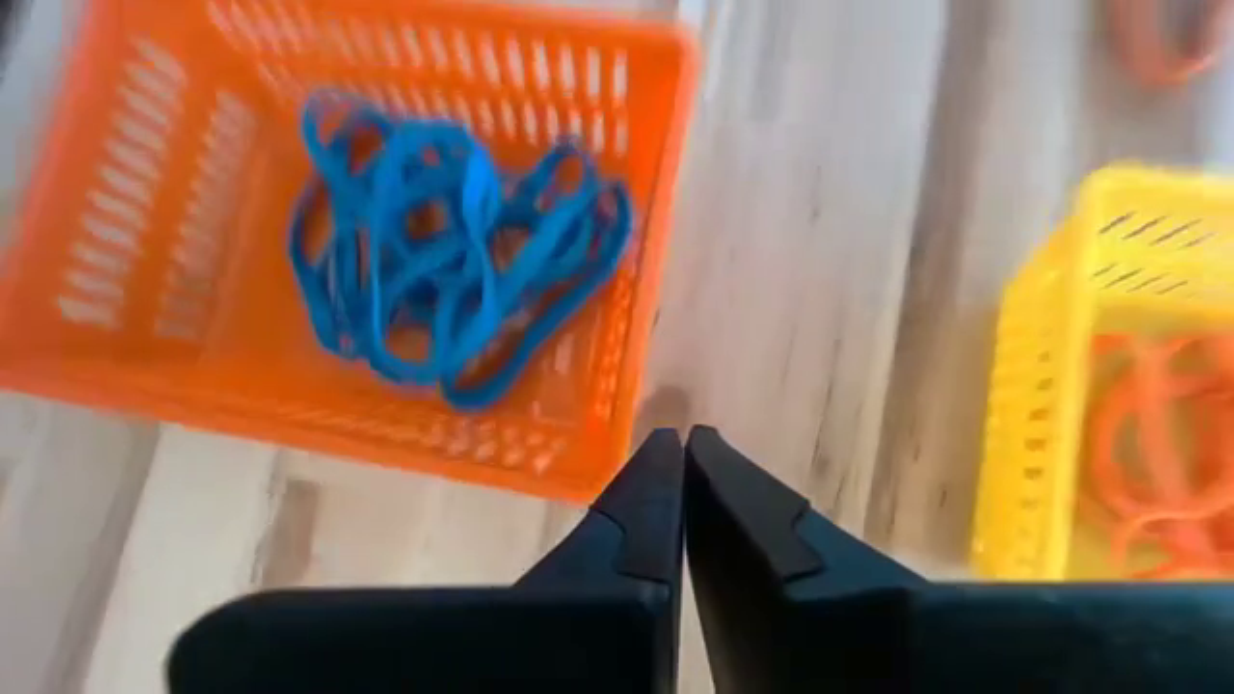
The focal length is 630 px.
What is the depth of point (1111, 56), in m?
0.20
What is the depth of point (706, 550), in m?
0.08
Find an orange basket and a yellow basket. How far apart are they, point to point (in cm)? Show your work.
Orange basket: pixel (157, 328), depth ≈ 17.9 cm
Yellow basket: pixel (1128, 272), depth ≈ 17.1 cm
Difference in the image plane ≈ 27.5 cm
Depth difference = 17.9 − 17.1 = 0.8 cm
Distance = √(difference in the image plane² + depth difference²) = √(27.5² + 0.8²) = 27.5 cm
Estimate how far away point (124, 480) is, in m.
0.19
